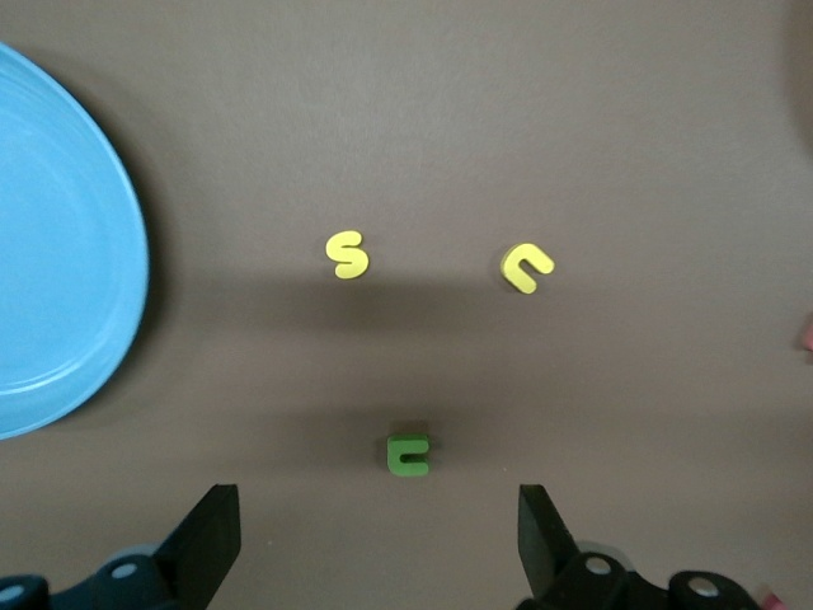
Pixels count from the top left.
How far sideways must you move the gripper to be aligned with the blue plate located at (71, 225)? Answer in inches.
Around 6.3 inches left.
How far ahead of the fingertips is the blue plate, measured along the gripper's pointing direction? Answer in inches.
About 3.5 inches.
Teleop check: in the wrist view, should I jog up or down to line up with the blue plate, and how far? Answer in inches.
3.8 inches up in the wrist view.
